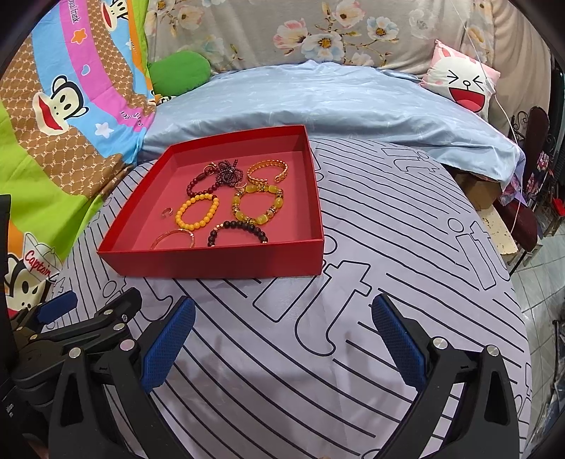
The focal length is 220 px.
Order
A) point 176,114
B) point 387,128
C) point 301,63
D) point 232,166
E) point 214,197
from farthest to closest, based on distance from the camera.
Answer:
1. point 301,63
2. point 176,114
3. point 387,128
4. point 232,166
5. point 214,197

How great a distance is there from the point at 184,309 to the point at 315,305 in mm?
115

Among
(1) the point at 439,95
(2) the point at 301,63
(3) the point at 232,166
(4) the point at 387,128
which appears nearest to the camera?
(3) the point at 232,166

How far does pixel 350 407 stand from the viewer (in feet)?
0.39

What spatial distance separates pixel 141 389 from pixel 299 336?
137 mm

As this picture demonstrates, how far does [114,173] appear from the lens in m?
0.39

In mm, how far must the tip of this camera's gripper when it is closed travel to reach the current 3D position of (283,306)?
56

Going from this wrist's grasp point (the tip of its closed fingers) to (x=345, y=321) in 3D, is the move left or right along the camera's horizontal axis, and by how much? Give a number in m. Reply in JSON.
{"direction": "right", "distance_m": 0.050}

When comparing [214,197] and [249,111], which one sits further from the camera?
[249,111]

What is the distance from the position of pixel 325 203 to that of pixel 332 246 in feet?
0.21

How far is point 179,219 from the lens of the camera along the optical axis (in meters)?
0.26

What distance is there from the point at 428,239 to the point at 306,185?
16.6 centimetres

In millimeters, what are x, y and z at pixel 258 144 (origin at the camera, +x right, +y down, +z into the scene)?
(-41, -154, 336)

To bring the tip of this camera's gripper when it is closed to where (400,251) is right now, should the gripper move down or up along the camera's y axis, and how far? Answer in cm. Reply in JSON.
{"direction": "up", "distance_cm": 2.2}

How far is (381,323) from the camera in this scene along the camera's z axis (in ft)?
0.31

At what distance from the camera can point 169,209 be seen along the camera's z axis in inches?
11.04

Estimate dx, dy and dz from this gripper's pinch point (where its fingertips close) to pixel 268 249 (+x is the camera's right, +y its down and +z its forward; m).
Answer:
(-0.012, -0.028, 0.034)

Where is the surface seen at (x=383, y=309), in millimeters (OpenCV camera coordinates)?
(48, 34, 93)

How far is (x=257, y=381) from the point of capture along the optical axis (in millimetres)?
142

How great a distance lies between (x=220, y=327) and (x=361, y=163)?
29.4 cm

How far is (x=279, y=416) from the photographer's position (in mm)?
122

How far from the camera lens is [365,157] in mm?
320

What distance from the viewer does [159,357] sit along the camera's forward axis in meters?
0.06

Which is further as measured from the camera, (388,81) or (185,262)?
(388,81)

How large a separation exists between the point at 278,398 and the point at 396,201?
25.1 centimetres

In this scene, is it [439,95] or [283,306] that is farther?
[439,95]

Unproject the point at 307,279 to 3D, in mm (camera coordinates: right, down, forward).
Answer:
(21, 37, 195)
